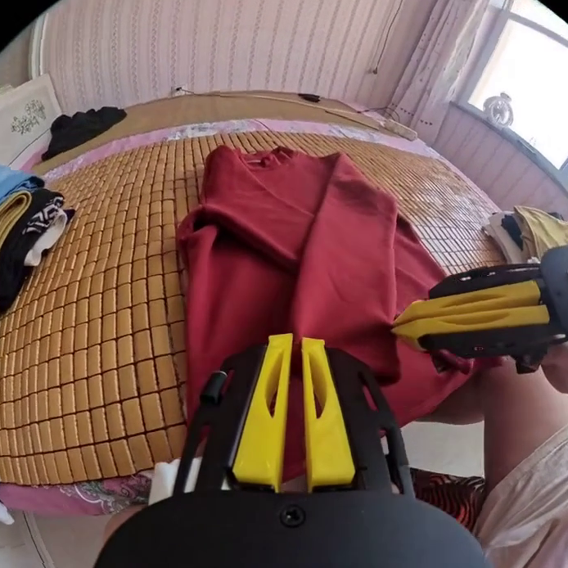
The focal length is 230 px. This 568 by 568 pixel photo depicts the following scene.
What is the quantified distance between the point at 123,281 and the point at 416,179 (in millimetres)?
872

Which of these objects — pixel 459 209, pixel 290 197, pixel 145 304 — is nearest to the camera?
pixel 145 304

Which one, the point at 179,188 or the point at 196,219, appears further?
the point at 179,188

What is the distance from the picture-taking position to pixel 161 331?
0.259 metres

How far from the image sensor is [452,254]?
459 millimetres

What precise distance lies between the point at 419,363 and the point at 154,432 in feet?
1.082

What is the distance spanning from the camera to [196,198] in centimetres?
43.9

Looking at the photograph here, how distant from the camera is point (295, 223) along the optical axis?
0.388 meters

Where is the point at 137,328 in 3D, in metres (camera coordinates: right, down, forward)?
(-0.186, 0.048, 0.258)

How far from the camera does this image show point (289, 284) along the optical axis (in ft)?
1.017

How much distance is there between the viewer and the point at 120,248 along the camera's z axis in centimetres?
34.2

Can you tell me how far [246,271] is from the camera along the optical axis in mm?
315

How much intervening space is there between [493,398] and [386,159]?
0.830m

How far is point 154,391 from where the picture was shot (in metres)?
0.214

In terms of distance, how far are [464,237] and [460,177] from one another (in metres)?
0.701

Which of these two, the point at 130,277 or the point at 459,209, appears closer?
the point at 130,277

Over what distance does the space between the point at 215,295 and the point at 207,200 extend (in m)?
0.210

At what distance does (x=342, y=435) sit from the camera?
0.202 ft

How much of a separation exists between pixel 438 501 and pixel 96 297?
23.86 inches

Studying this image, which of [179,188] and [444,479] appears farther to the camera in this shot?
[179,188]

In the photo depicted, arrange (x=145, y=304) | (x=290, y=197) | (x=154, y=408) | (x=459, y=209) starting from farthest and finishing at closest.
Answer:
(x=459, y=209), (x=290, y=197), (x=145, y=304), (x=154, y=408)

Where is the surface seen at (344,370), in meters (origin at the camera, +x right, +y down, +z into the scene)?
(0.026, 0.036, 0.091)

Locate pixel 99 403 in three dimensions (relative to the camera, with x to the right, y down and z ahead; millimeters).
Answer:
(-221, 123, 195)
